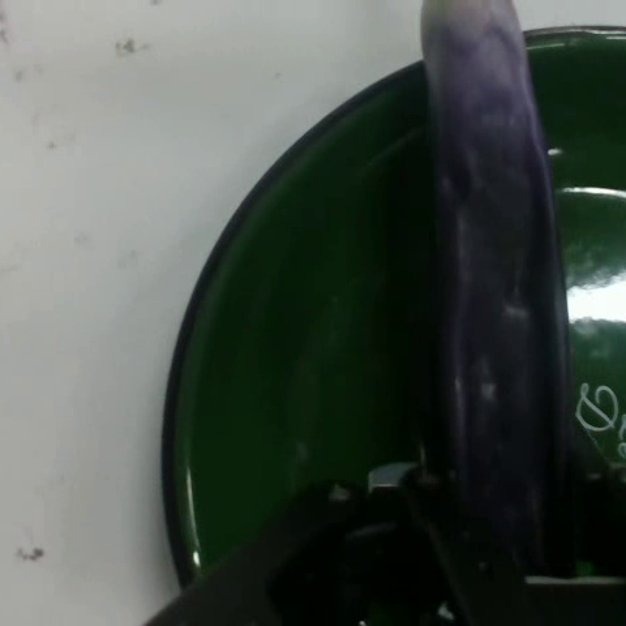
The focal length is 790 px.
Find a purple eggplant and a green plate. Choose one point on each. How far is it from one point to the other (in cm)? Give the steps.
Purple eggplant: at (492, 149), depth ≈ 18.6 cm
Green plate: at (301, 377), depth ≈ 22.2 cm
Gap in the image plane ≈ 7.4 cm
Depth gap = 22.2 − 18.6 = 3.6 cm
Distance = √(gap in the image plane² + depth gap²) = √(7.4² + 3.6²) = 8.2 cm
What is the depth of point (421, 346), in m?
0.226
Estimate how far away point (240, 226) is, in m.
0.213
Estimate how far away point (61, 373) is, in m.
0.230
